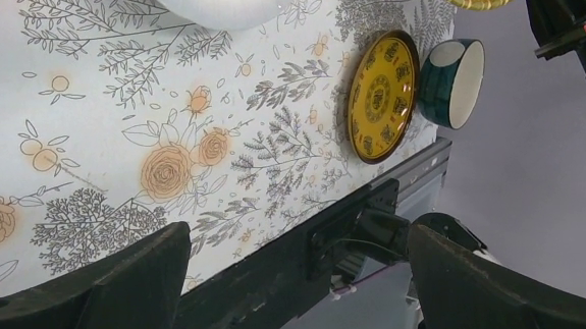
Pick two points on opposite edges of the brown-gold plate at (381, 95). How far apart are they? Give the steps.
True size ≈ 14.7 cm
Opposite edges: (372, 163), (392, 31)
Size in pixels = √((392 − 372)² + (163 − 31)²) = 134 px
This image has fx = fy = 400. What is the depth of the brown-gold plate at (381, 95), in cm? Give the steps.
Depth = focal length × true size ÷ size in pixels = 400 × 14.7 ÷ 134 = 43.9 cm
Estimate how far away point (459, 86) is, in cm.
49.7
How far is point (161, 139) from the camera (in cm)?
26.6
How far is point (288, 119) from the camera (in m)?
0.360
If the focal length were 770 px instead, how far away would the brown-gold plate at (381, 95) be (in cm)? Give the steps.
Depth = focal length × true size ÷ size in pixels = 770 × 14.7 ÷ 134 = 84.5 cm
